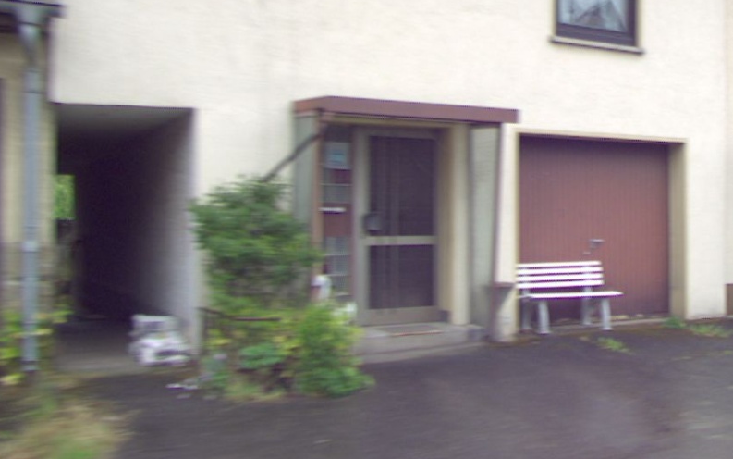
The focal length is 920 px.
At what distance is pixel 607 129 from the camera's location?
10.6m

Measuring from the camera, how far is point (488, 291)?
9.71m

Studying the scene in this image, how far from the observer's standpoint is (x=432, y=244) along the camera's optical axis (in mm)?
10096

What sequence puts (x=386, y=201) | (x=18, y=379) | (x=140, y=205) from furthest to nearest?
(x=140, y=205) → (x=386, y=201) → (x=18, y=379)

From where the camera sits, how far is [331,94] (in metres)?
9.29

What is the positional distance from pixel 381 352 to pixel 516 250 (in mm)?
2059

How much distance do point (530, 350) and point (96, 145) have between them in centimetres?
749

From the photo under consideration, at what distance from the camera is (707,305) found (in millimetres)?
11200

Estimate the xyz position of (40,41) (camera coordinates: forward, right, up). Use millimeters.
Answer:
(8477, -2728, 1560)

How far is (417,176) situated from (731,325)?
14.0ft

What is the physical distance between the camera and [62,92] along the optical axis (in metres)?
8.47

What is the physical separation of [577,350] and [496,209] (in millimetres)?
1601

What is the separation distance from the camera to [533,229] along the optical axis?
10.5m

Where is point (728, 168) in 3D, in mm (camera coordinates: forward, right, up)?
(11376, 4720, 754)

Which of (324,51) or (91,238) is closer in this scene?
(324,51)

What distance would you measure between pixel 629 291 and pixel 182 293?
5.23 m

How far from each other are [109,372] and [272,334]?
157 centimetres

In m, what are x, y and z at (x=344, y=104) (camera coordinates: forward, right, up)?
(8.31, -0.17, 1.07)

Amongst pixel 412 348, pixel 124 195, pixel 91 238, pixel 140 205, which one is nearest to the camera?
pixel 412 348

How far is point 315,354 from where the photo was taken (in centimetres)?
787

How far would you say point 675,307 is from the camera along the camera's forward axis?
11.3 meters

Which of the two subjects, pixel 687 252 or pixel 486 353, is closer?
pixel 486 353
